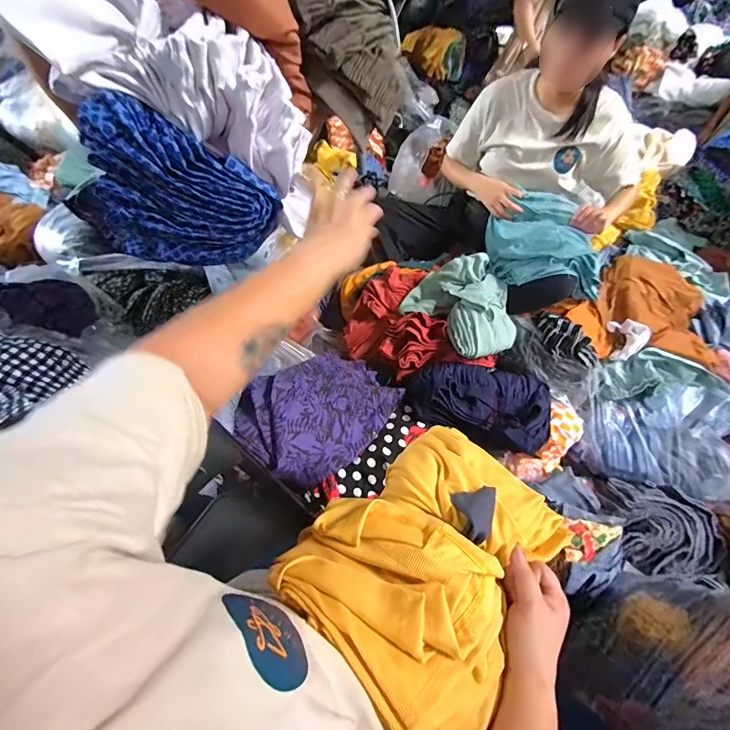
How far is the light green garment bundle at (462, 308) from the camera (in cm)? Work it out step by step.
Opposite edges: (439, 267), (493, 355)
Actual span ≈ 26.9 cm
Span in pixels = √((493 − 439)² + (355 − 267)²) = 103 px
Focal length ≈ 390 px
Distance = focal length × actual span ÷ span in pixels = 390 × 26.9 ÷ 103 = 101.9 cm
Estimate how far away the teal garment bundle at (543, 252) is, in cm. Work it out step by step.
Opposite edges: (488, 256), (599, 257)
Actual span ≈ 31.0 cm
Span in pixels = √((599 − 488)² + (257 − 256)²) = 111 px
Distance = focal length × actual span ÷ span in pixels = 390 × 31.0 ÷ 111 = 108.9 cm
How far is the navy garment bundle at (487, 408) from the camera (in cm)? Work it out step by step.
Opposite edges: (405, 392), (550, 420)
Actual span ≈ 35.8 cm
Span in pixels = √((550 − 405)² + (420 − 392)²) = 148 px
Distance = focal length × actual span ÷ span in pixels = 390 × 35.8 ÷ 148 = 94.3 cm
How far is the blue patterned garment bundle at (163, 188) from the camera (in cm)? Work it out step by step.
Opposite edges: (78, 112), (273, 231)
Actual span ≈ 28.2 cm
Span in pixels = √((273 − 78)² + (231 − 112)²) = 228 px
Distance = focal length × actual span ÷ span in pixels = 390 × 28.2 ÷ 228 = 48.2 cm
